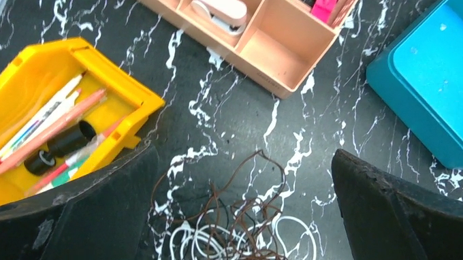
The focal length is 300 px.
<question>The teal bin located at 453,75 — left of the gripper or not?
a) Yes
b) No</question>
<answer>b</answer>
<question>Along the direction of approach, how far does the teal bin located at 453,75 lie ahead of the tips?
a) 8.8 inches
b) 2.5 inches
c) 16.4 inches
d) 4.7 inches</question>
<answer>a</answer>
